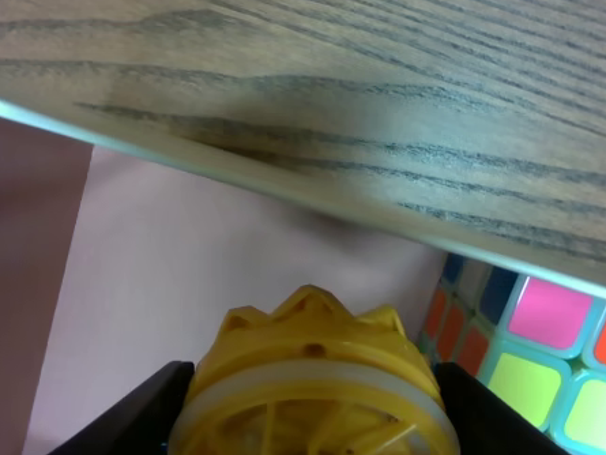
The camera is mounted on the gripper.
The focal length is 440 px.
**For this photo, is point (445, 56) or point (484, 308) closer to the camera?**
Point (484, 308)

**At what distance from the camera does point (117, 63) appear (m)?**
0.153 metres

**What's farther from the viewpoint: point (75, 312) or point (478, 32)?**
Point (75, 312)

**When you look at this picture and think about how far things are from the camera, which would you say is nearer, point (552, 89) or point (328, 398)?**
Point (328, 398)

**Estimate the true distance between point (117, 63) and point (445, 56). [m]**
0.112 metres

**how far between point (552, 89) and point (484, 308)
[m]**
0.083 metres

